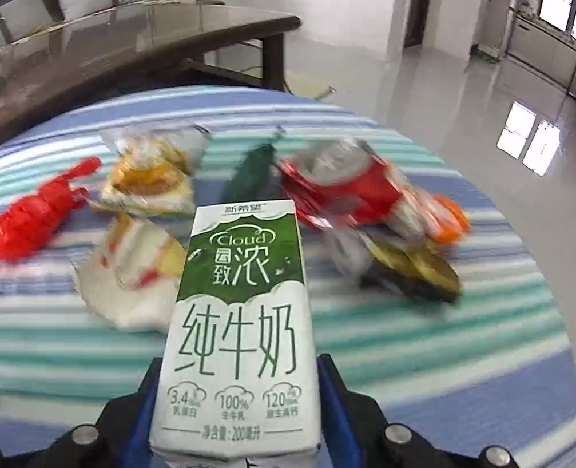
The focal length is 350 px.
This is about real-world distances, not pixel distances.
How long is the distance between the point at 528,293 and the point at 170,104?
1.399 ft

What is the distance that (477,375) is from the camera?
7.26 inches

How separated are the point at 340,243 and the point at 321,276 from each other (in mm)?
29

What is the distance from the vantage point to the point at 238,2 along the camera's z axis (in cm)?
241.8

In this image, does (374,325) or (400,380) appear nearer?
(400,380)

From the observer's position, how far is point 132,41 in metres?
0.542

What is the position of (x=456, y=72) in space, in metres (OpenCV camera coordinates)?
(1.429, -1.376, 2.480)

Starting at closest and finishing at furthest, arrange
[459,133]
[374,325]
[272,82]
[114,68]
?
[374,325] < [114,68] < [272,82] < [459,133]

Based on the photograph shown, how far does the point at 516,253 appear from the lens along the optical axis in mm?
270

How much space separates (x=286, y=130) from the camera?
0.363m

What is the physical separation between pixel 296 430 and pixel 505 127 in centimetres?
231.2

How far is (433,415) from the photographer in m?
0.165

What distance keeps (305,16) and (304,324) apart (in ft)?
8.917

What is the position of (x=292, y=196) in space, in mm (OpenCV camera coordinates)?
(3, -28, 259)

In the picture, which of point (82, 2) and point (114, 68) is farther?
point (82, 2)

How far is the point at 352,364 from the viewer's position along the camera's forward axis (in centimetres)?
18.4

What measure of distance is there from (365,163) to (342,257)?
61 millimetres

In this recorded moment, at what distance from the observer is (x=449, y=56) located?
2.901 m

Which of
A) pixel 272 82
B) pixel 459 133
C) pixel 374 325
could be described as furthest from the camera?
pixel 459 133

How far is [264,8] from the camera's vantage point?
2371mm

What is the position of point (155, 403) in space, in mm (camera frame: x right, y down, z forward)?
(-37, 48, 87)

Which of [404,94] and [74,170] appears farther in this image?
[404,94]

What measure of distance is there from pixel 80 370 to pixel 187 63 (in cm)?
103.8
